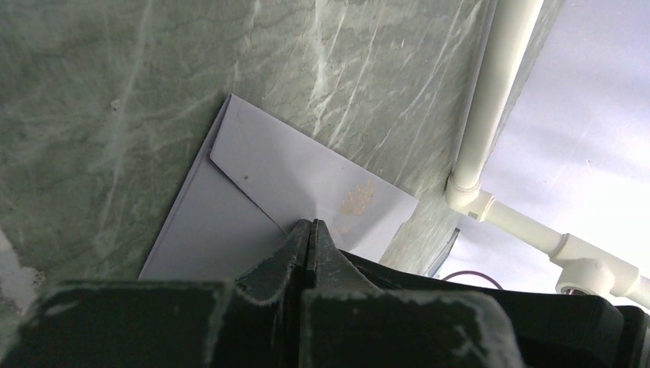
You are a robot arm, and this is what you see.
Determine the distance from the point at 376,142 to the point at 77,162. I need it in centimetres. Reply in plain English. About 13.4 centimetres, straight-line.
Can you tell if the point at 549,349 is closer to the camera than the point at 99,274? No.
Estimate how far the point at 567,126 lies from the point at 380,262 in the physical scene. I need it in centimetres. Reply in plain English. 45.2 centimetres
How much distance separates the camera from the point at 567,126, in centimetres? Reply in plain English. 53.8 centimetres from the camera.
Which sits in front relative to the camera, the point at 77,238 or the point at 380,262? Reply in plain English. The point at 77,238 is in front.
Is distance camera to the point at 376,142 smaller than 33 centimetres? Yes.
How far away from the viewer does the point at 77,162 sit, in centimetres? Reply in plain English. 6.6 centimetres from the camera.
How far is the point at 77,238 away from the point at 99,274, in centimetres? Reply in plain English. Straight line: 1.3 centimetres.
